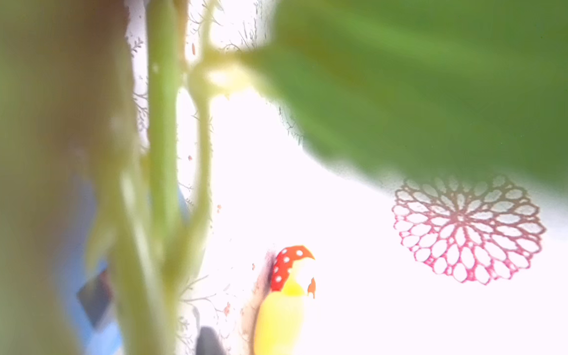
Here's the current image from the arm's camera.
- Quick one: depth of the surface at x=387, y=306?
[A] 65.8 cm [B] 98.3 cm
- [A] 65.8 cm
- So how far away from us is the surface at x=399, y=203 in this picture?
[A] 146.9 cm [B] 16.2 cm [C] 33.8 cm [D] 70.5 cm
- [D] 70.5 cm
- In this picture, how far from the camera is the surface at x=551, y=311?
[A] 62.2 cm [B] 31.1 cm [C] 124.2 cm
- [A] 62.2 cm
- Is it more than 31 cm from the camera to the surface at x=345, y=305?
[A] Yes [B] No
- [A] Yes
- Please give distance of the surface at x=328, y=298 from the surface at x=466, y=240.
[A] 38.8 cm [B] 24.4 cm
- [B] 24.4 cm
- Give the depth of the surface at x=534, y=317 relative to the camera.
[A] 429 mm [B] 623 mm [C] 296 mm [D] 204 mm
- [B] 623 mm
